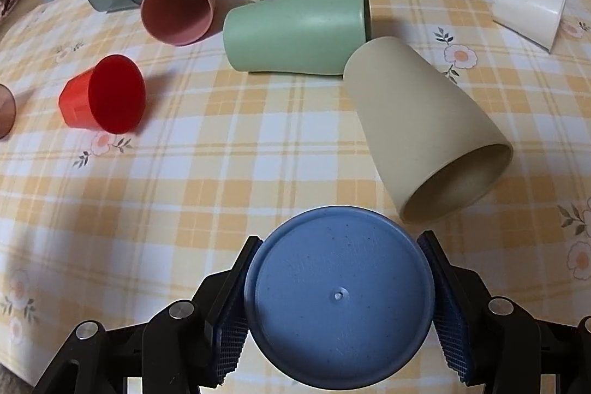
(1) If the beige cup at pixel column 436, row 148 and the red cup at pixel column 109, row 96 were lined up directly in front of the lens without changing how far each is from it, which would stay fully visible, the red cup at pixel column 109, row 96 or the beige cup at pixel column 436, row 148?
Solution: the beige cup
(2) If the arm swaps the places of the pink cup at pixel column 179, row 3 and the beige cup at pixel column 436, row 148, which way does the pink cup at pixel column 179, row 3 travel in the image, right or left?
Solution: right
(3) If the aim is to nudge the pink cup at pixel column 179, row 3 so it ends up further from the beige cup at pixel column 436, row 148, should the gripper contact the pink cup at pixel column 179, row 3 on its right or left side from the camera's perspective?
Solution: right
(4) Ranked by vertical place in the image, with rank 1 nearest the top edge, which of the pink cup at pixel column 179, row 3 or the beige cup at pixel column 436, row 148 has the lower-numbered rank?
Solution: the pink cup
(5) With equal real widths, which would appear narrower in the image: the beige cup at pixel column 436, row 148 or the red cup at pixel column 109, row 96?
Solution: the red cup
